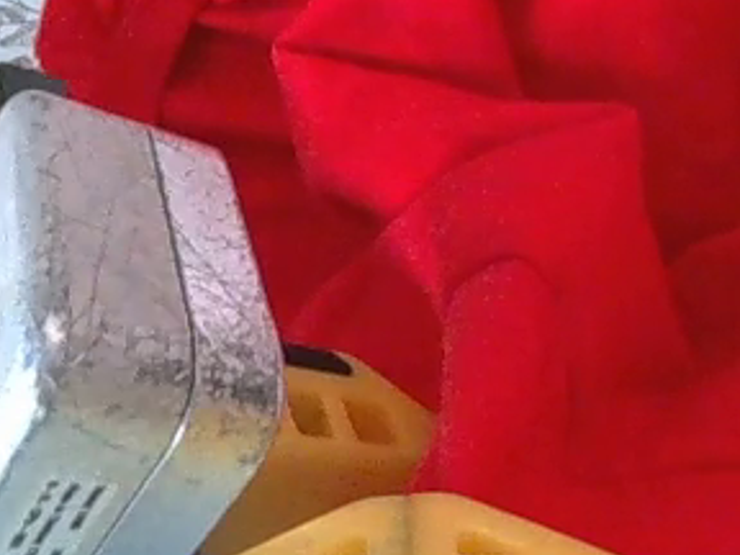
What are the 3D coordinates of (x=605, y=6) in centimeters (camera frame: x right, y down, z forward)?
(5.4, -6.2, 22.5)

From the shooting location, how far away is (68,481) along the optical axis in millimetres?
91

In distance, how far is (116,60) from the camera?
303 millimetres

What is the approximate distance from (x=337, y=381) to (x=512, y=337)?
0.032m

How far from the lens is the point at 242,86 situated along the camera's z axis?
28.9 cm

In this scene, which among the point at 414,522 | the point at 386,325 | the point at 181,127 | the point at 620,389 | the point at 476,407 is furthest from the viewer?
the point at 181,127

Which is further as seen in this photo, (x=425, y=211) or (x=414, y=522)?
(x=425, y=211)

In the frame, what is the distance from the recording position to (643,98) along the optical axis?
0.224 m

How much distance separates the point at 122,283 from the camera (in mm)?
89

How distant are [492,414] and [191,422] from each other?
0.085m

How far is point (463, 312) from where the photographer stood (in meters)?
0.182

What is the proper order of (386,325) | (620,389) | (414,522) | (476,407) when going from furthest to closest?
1. (386,325)
2. (620,389)
3. (476,407)
4. (414,522)

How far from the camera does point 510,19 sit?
234 mm

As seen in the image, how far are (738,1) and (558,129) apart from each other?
54 millimetres

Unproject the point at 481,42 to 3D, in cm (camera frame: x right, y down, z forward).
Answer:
(2.6, -5.4, 22.8)

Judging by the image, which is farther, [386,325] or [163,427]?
[386,325]

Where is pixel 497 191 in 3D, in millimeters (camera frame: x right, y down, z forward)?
(25, -17, 196)

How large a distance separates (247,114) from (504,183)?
113 millimetres

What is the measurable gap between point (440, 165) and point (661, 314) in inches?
2.20

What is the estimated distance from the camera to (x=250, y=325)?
0.098 m

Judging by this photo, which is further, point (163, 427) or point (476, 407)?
point (476, 407)

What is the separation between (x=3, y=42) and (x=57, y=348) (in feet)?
0.985

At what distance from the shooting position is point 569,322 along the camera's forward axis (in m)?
0.187
